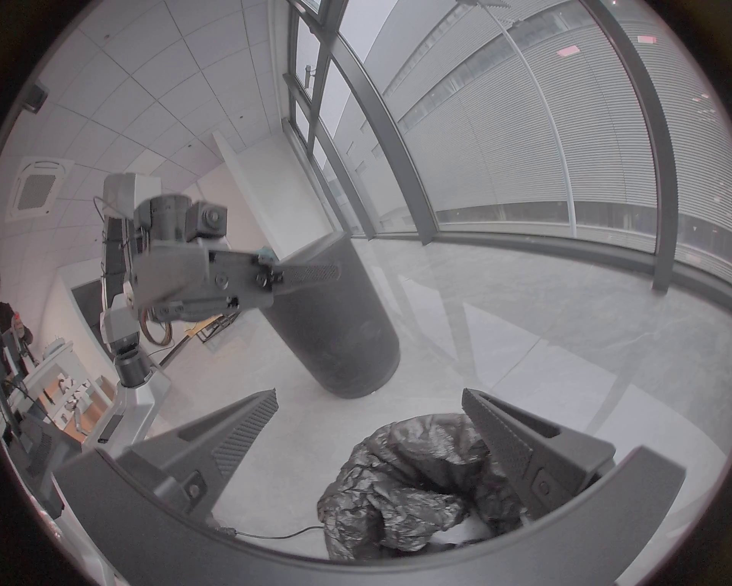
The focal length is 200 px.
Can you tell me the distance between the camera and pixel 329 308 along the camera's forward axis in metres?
0.45

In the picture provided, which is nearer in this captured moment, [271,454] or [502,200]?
[271,454]

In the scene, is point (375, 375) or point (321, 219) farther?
point (321, 219)

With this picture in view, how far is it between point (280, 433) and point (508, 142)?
1.48 metres

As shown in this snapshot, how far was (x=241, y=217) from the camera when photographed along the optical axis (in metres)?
3.19

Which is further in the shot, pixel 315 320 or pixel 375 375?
pixel 375 375

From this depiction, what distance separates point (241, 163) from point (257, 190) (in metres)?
0.64

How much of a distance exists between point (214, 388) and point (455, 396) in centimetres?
144.7

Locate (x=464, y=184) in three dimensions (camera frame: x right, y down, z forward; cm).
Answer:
(59.4, -65.6, 101.2)

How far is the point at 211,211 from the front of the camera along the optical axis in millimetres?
132

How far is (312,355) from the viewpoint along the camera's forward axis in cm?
49.6

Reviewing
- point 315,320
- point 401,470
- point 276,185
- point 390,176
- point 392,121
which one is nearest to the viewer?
point 401,470

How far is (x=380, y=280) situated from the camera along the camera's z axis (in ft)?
4.40

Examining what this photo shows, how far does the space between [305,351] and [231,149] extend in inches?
160.37

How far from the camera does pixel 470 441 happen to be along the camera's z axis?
0.17m

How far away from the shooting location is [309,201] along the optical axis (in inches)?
139.19

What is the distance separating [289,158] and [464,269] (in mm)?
3860

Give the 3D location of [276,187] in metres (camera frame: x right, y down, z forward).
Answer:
(-1.644, -1.974, 3.226)

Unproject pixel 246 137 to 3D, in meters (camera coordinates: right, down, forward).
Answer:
(-2.114, -2.782, 2.602)

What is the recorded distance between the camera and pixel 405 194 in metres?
1.38

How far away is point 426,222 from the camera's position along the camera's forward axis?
1487 mm

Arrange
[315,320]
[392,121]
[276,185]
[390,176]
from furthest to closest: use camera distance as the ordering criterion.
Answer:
[276,185] → [390,176] → [392,121] → [315,320]

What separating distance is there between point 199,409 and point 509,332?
1659 mm
